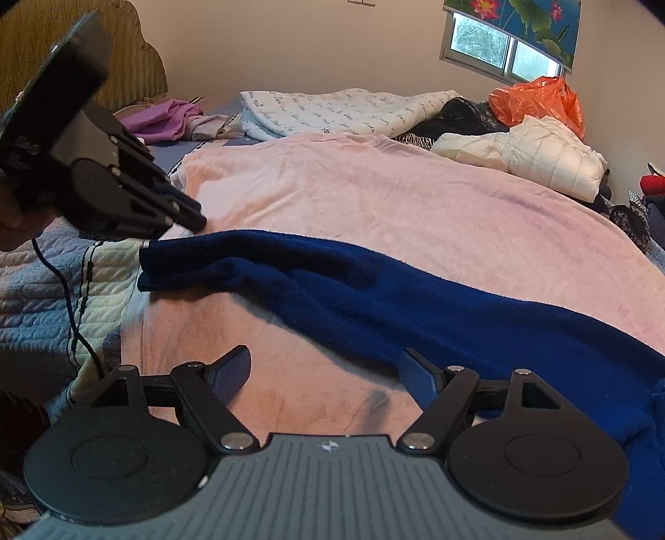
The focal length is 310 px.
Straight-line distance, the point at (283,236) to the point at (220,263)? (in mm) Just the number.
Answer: 52
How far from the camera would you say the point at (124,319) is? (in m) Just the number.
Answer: 0.222
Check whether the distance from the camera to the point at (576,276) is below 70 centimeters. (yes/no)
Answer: Yes
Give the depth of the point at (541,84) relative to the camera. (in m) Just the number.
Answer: 0.850
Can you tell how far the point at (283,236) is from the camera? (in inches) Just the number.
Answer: 9.0
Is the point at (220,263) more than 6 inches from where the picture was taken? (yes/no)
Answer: Yes
